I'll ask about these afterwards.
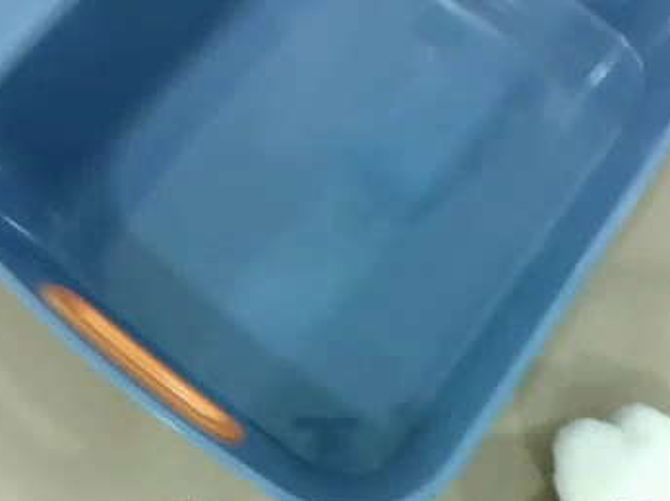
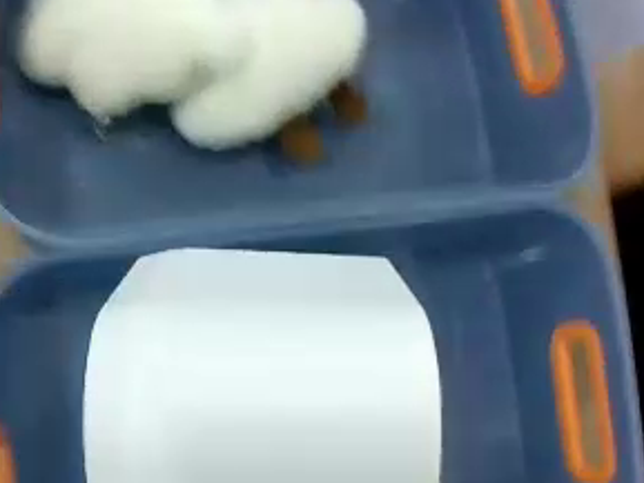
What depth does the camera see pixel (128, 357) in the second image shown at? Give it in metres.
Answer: Roughly 0.100 m
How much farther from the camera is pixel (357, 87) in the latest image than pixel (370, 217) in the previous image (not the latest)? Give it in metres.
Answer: 0.123 m
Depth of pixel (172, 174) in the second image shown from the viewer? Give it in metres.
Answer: Roughly 0.388 m
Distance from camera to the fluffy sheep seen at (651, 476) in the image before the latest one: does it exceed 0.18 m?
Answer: Yes
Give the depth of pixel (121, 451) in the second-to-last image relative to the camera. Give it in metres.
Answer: Roughly 0.283 m
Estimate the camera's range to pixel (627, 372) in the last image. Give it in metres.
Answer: Roughly 0.354 m
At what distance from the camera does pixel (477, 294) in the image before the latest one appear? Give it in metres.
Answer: Roughly 0.293 m
